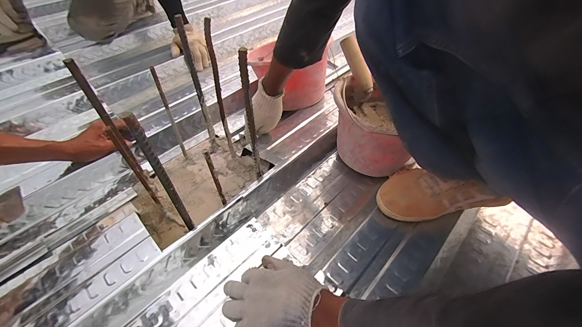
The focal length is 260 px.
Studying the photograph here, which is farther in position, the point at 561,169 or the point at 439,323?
the point at 561,169

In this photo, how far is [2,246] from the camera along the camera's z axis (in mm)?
513

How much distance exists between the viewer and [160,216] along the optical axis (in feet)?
1.83

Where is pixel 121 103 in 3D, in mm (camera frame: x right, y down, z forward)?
(-536, -190, 815)

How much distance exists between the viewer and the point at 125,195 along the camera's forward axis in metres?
0.58

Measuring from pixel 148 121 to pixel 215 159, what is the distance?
21.0 cm

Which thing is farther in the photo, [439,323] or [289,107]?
[289,107]

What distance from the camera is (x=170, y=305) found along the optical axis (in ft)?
1.43

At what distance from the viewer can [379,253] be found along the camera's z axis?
450mm

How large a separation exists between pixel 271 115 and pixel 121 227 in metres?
0.37

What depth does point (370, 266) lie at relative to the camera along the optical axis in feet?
1.43

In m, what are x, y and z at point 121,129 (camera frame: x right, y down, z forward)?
(-0.403, -0.080, 0.615)

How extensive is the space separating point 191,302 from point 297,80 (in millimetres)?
528

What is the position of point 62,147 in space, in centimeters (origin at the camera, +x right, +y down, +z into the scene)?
(-46.7, -3.3, 52.8)

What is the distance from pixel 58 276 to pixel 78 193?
0.23m

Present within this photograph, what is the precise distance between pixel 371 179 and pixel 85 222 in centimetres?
62.8

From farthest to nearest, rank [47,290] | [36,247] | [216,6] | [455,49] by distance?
[216,6] → [36,247] → [47,290] → [455,49]

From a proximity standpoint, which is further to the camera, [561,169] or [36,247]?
[36,247]

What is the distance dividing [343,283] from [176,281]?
288mm

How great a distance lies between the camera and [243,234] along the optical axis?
20.46 inches

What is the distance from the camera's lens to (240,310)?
38.5cm

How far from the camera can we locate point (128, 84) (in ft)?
2.72

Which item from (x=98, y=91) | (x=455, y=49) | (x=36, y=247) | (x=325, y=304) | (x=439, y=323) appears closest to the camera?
(x=439, y=323)
